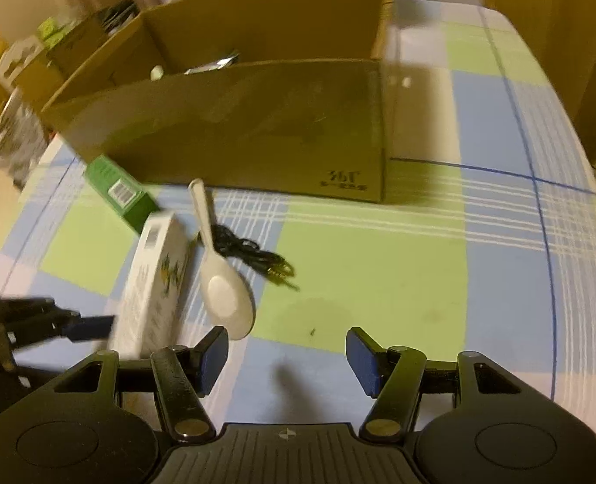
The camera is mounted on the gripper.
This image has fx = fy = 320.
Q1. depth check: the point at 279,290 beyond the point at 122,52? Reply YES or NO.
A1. NO

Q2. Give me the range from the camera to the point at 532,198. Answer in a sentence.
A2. The picture puts the point at 532,198 at a depth of 0.232 m.

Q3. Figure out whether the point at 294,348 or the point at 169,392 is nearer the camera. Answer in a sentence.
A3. Of the two, the point at 169,392 and the point at 294,348, the one nearest the camera is the point at 169,392.

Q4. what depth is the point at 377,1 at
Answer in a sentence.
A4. From the lens, the point at 377,1 is about 0.268 m away.

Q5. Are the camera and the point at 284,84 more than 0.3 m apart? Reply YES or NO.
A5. NO

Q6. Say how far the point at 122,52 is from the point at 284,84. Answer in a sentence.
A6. Measured point to point, the point at 122,52 and the point at 284,84 are 0.307 m apart.

